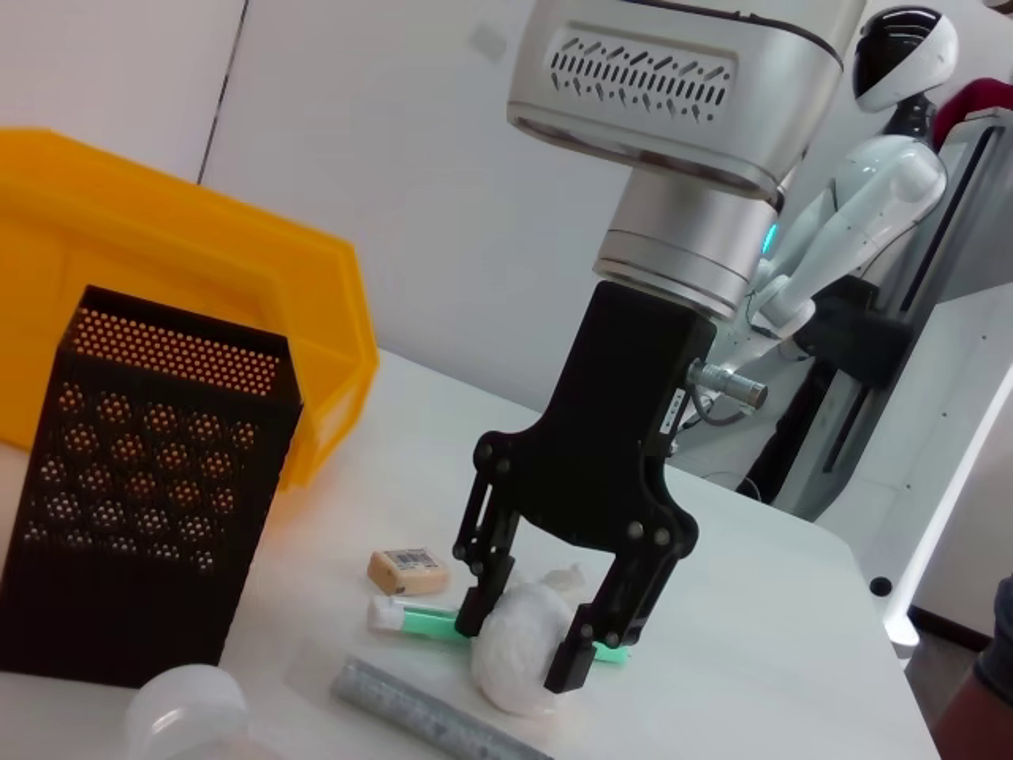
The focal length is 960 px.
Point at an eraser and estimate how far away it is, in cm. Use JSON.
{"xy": [407, 572], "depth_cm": 42.8}
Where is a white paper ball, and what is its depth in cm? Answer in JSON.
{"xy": [531, 656], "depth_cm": 36.3}
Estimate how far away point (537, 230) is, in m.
0.791
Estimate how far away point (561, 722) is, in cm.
38.4
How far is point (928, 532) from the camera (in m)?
1.842
